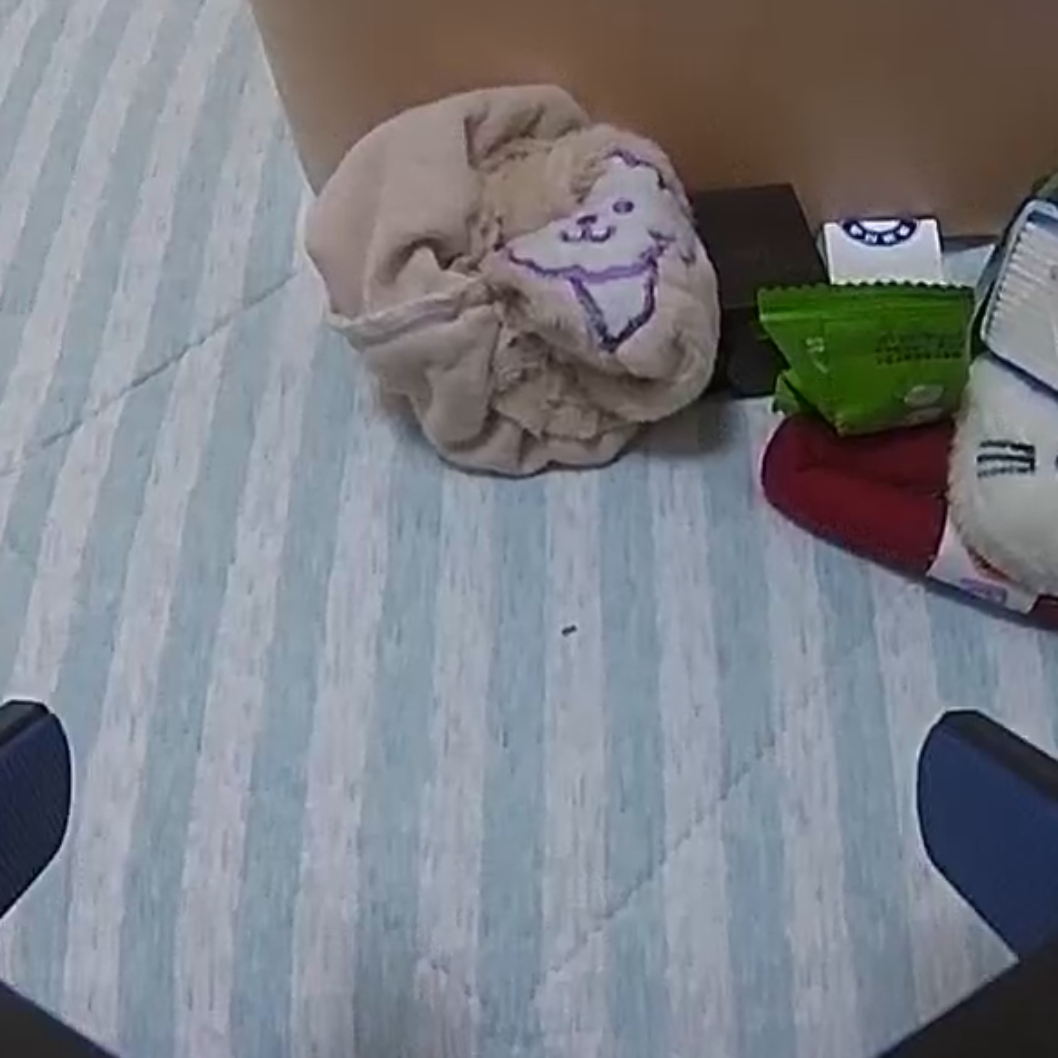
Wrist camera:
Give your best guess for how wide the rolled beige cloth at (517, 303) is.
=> 3.2 inches.
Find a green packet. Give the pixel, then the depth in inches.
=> (870, 348), 10.9 inches
